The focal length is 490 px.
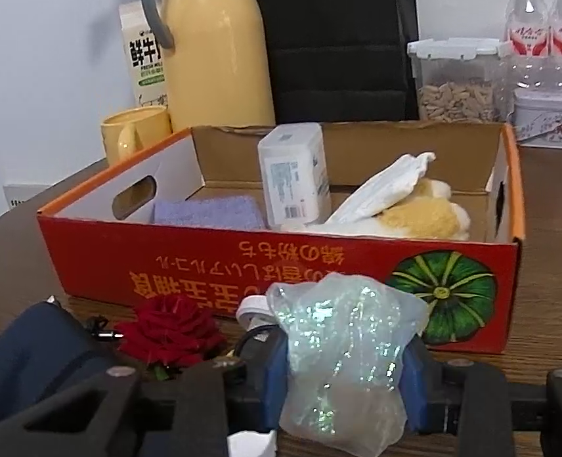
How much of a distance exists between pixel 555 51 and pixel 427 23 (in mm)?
202

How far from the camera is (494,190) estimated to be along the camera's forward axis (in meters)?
0.385

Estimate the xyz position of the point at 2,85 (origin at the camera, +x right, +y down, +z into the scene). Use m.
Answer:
(-0.792, -0.392, 1.171)

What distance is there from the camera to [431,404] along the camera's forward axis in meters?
0.088

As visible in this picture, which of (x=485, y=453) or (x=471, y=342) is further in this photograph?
(x=471, y=342)

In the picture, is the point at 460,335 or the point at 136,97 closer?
the point at 460,335

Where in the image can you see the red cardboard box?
[278, 270]

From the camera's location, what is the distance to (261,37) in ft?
1.975

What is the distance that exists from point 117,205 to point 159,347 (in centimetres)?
20.9

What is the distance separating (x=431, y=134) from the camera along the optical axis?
0.427m

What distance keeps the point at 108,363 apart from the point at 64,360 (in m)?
0.024

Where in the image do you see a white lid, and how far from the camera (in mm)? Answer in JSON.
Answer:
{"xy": [251, 451], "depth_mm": 196}

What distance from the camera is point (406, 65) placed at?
609mm

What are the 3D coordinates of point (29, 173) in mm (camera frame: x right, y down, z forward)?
(-725, -152, 1266)

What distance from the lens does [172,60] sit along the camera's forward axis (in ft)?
1.926

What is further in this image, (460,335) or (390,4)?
(390,4)

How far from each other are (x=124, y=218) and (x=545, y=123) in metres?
0.493

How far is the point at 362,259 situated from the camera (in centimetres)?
24.5

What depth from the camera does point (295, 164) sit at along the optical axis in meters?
0.366

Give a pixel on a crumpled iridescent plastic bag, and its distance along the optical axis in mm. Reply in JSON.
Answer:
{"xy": [343, 356], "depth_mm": 132}
